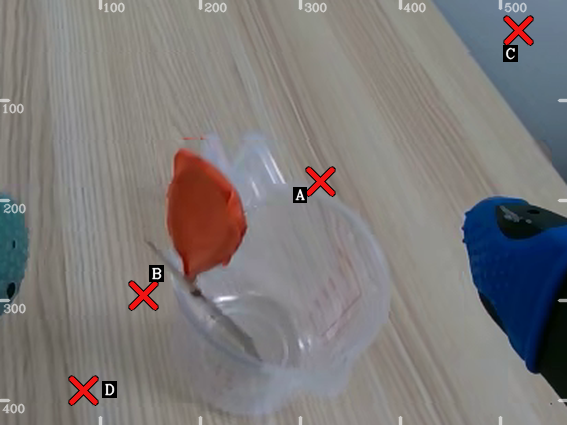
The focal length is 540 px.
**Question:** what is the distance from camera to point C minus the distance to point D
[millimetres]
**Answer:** about 422 millimetres

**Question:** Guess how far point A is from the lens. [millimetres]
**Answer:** about 375 millimetres

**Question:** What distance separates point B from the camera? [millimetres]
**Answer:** about 291 millimetres

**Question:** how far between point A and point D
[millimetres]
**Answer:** about 199 millimetres

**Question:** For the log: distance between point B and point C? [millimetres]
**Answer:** about 608 millimetres

